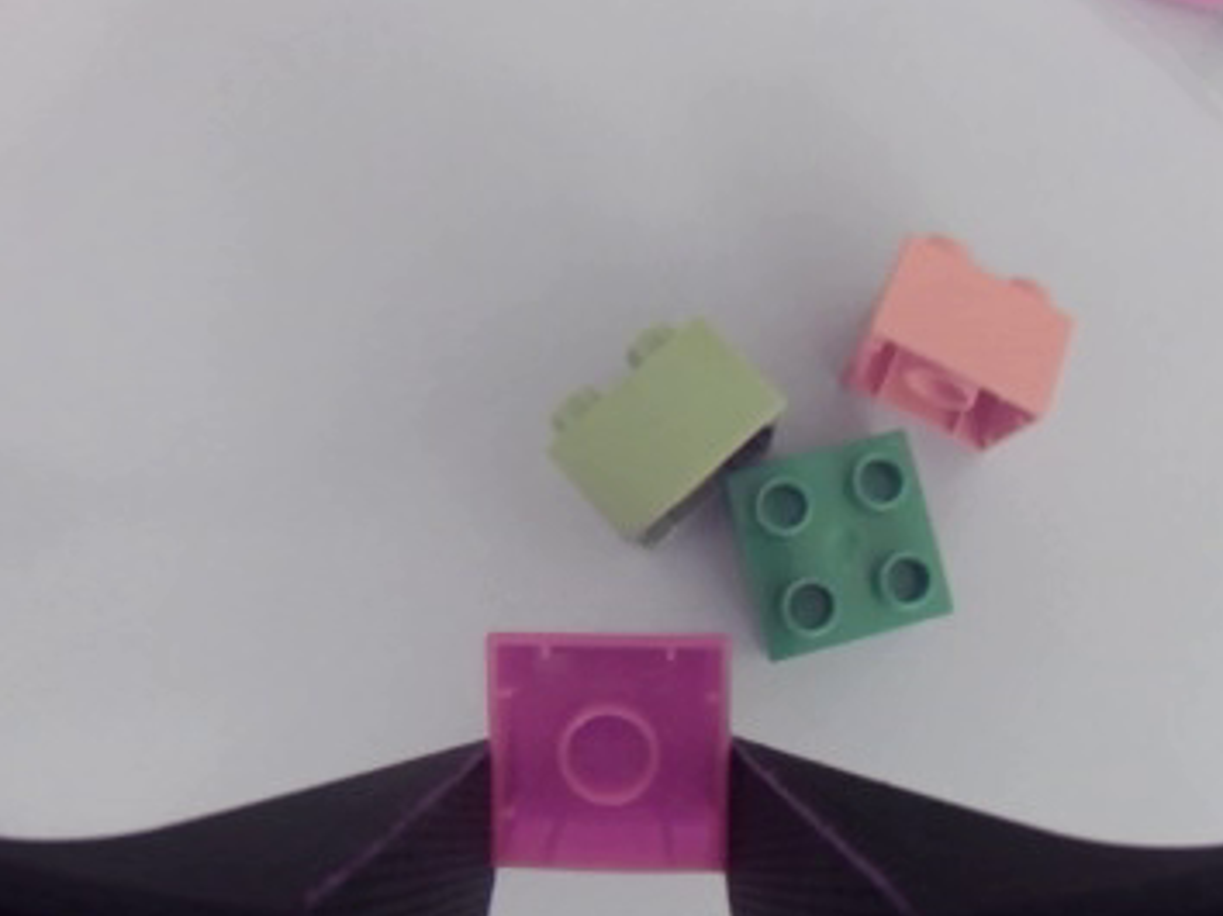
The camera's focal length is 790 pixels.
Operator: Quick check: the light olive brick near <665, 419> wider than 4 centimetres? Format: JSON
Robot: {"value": false}
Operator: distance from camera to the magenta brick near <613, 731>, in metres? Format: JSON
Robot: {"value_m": 0.097}
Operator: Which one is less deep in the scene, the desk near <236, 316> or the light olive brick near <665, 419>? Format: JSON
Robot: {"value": "light olive brick"}
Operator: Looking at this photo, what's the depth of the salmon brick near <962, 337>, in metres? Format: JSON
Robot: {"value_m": 0.109}
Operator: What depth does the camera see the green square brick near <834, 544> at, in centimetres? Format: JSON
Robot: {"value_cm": 12.1}
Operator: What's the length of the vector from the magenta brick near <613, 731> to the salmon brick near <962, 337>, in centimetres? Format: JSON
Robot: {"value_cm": 7.8}
